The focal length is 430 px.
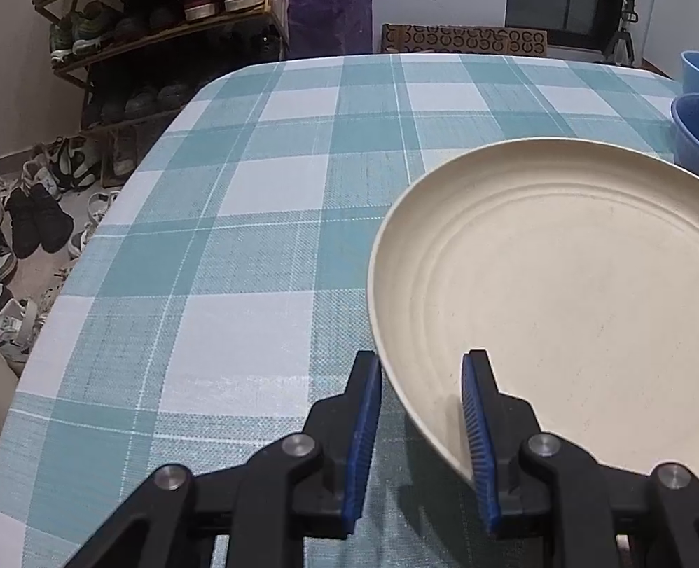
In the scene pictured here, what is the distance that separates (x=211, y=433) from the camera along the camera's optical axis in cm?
18.3

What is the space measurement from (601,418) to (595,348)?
0.096 ft

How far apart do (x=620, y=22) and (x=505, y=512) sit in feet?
7.105

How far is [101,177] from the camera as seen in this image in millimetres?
1201

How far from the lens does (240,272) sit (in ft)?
0.826

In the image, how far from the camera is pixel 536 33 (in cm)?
101.5

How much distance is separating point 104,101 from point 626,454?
134.4 centimetres

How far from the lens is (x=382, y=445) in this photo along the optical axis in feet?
0.568

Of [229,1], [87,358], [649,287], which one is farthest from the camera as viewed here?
[229,1]

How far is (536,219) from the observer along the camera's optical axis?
18.2 cm

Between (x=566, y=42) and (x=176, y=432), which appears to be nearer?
(x=176, y=432)

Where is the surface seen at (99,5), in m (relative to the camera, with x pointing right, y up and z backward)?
(-0.715, 0.706, -0.830)

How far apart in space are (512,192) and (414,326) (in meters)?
0.089

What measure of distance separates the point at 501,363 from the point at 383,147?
0.781 feet

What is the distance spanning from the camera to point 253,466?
2.97 inches

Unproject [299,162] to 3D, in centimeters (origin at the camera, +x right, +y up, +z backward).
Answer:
(-4.1, 9.5, -33.1)

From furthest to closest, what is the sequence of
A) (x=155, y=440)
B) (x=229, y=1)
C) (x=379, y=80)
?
(x=229, y=1) → (x=379, y=80) → (x=155, y=440)

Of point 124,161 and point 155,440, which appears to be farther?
point 124,161

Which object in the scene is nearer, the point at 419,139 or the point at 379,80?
the point at 419,139

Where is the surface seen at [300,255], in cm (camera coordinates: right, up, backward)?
(-2.9, 1.6, -25.7)

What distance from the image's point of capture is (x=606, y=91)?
16.17 inches

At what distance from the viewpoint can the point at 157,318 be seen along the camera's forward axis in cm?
23.2
